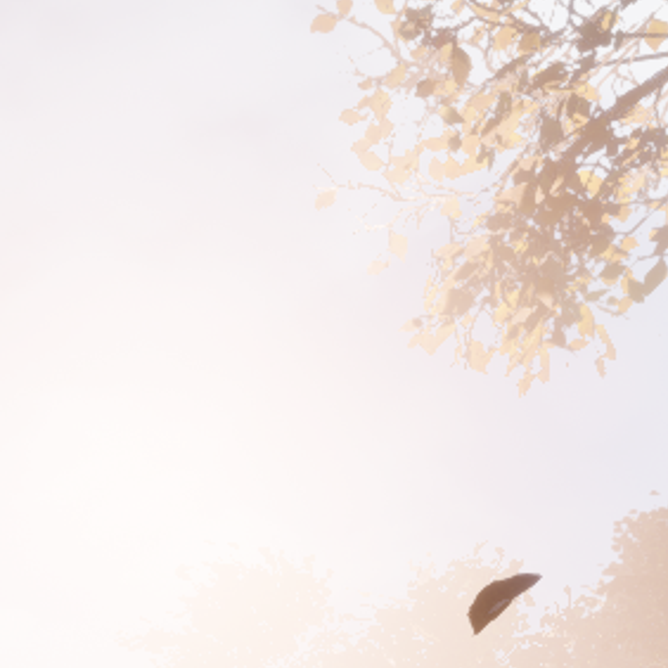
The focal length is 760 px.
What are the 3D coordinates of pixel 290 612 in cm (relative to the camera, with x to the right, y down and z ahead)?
(-340, 2532, 6899)

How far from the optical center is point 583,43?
54.5 ft

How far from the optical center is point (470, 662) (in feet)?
212

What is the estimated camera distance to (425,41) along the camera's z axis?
65.7 feet

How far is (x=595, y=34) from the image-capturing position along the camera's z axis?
53.2 ft

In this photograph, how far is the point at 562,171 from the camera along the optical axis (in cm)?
1864

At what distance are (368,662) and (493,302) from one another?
1900 inches

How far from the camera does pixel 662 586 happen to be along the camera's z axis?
150 feet

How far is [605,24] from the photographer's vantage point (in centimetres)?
1808

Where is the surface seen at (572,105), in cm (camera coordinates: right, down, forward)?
(551, -517, 1698)

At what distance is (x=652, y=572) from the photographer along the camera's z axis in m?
48.6

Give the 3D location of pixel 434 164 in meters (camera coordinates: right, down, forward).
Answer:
(2.88, -4.46, 20.63)

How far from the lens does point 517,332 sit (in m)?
22.8
